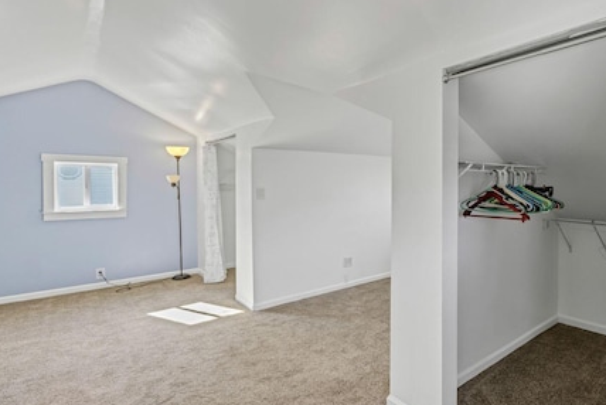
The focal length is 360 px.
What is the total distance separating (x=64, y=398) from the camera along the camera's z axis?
260cm

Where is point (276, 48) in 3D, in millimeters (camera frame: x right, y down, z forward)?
(-150, -1001, 2333)

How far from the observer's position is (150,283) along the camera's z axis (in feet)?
17.4

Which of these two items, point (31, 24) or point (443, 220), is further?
point (31, 24)

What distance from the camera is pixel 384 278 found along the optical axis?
16.2 feet

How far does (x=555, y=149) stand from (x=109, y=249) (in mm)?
5270

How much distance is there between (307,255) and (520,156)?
8.62ft

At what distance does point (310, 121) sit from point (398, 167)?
5.13ft

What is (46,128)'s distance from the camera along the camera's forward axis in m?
4.82

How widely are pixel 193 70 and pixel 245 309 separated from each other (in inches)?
97.6

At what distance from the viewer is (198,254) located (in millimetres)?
5807

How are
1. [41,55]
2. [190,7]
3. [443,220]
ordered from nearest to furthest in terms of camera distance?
[443,220] → [190,7] → [41,55]

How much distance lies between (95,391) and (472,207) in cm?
274

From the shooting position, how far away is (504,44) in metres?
1.45

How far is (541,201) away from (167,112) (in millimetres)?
4593

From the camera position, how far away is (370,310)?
12.3ft

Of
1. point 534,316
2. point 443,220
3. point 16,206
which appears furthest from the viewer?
point 16,206

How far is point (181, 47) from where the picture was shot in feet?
9.40

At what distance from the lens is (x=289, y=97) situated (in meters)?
3.00

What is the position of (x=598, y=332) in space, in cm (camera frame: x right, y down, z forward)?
(259, 114, 285)

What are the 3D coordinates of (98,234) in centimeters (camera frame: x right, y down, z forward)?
(-259, 39, 516)

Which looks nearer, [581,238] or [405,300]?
[405,300]

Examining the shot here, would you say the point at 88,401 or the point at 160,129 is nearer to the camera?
the point at 88,401
